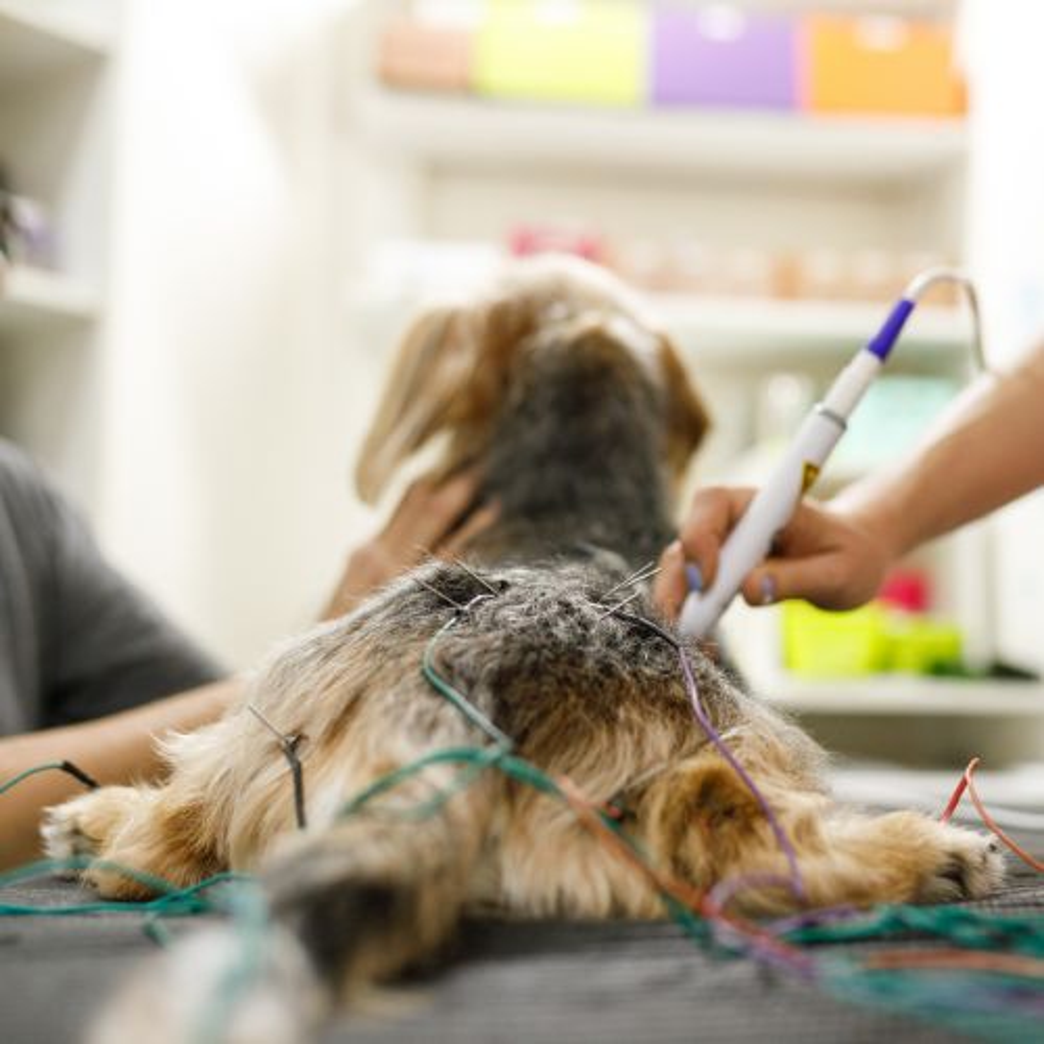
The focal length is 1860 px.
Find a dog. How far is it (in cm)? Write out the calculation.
Location: (512, 677)
Edges: (153, 1019), (704, 410)
Apparent size = sqrt((704 - 153)^2 + (1019 - 410)^2) = 821 px
Physical size: about 40.2 cm
Distance = focal length * physical size / apparent size = 1860 * 40.2 / 821 = 91.1 cm
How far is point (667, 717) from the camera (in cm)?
90.2
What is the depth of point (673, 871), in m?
0.851
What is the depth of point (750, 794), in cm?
87.2
